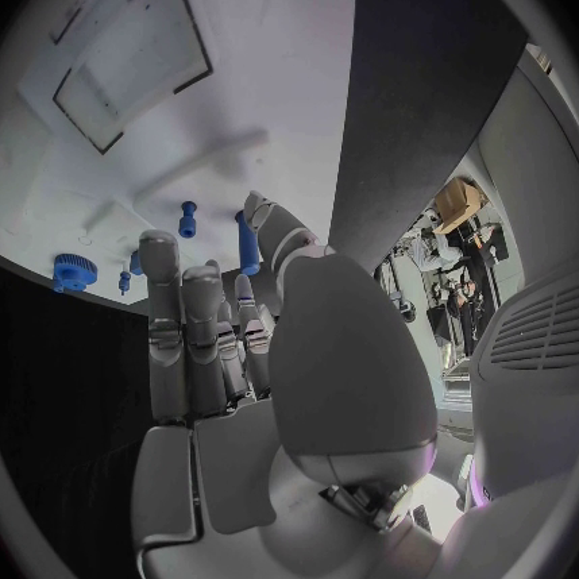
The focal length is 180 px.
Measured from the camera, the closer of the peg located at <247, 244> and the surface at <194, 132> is the surface at <194, 132>.
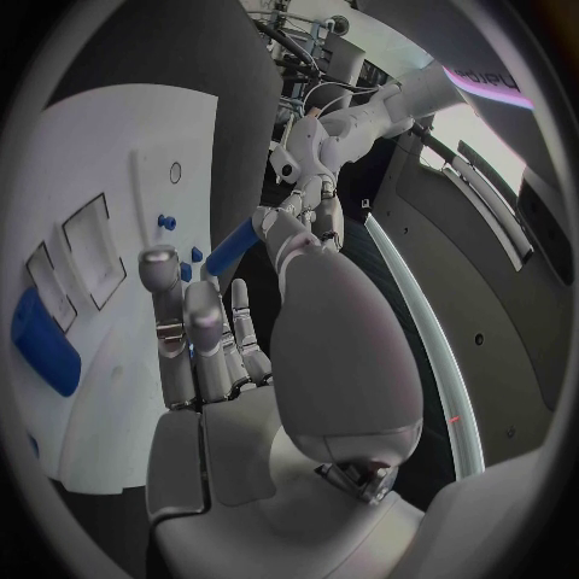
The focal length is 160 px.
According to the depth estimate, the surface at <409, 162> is 1653 millimeters from the camera.
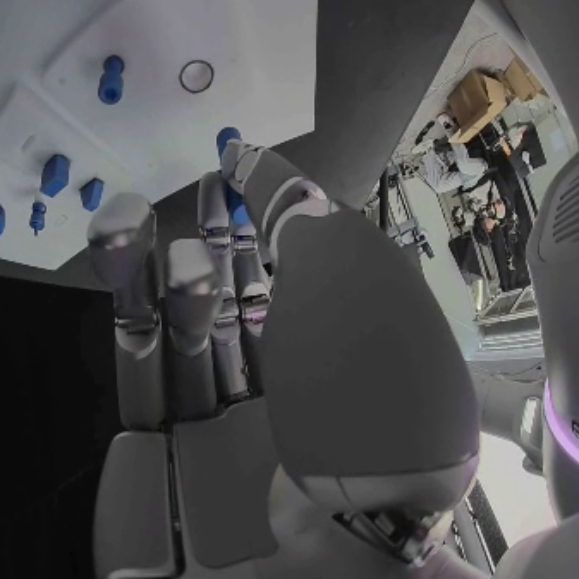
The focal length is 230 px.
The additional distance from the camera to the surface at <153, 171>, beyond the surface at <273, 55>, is 49 millimeters.
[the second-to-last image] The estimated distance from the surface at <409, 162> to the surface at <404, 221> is 753 millimeters.
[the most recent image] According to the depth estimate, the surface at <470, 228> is 2138 millimeters from the camera.
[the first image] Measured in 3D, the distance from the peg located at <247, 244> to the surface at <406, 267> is 3274 millimeters.
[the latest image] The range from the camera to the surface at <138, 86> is 97 millimeters.
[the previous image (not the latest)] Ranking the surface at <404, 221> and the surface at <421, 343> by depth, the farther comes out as the surface at <404, 221>.
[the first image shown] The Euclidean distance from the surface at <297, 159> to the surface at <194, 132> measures 71 millimeters.
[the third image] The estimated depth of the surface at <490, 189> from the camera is 1732 millimeters.
